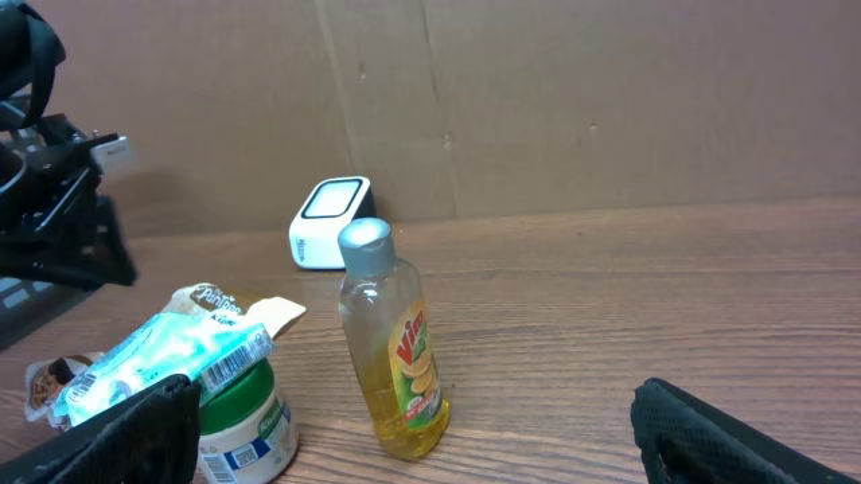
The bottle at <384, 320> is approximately 1.9 inches in width.
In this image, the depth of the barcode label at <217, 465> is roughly 10.9 inches.
